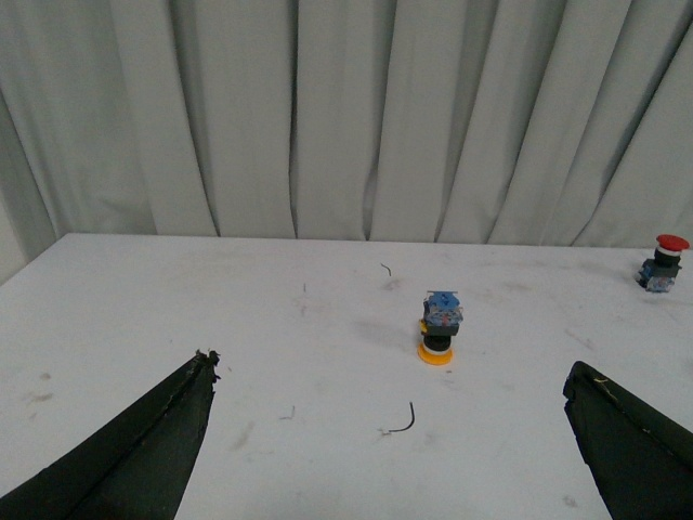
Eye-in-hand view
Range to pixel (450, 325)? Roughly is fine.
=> Roughly 0.44 meters.
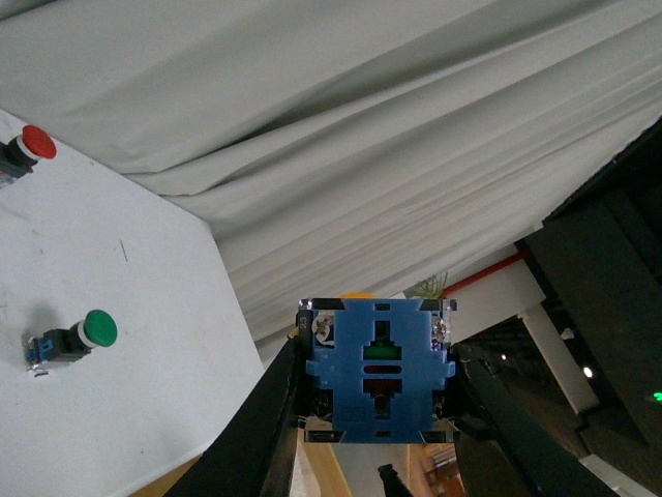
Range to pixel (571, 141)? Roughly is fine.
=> Roughly 1.31 meters.
